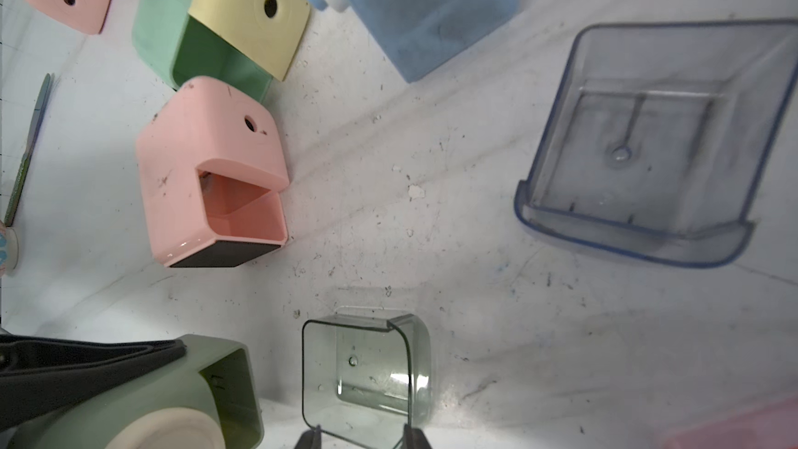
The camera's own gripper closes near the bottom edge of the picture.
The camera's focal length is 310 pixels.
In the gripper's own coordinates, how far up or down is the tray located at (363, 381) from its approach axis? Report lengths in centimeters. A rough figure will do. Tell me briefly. The gripper should go 4 cm down.
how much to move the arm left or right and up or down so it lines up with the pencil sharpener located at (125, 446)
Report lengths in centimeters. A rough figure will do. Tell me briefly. It needs 8 cm left and 1 cm down.
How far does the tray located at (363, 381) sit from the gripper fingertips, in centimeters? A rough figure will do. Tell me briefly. It's 7 cm.
